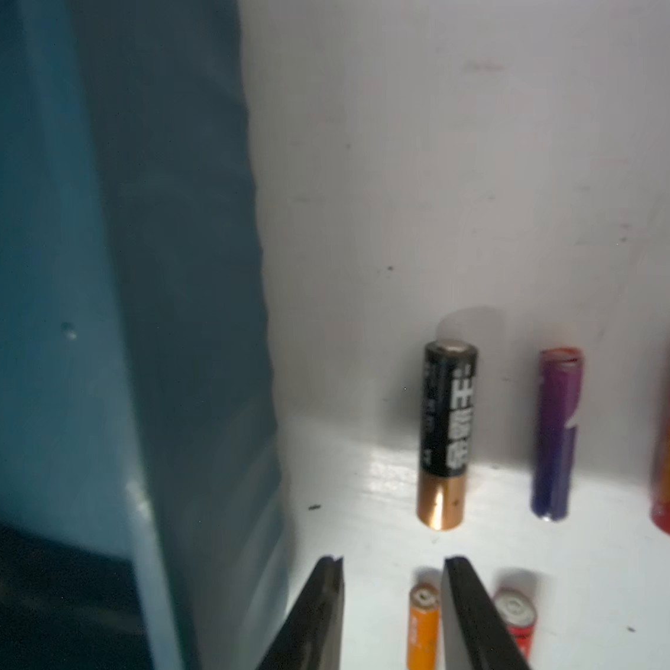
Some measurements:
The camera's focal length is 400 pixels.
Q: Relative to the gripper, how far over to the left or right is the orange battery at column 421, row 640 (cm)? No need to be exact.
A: 1 centimeter to the right
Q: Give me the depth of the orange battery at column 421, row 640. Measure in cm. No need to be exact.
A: Approximately 12 centimeters
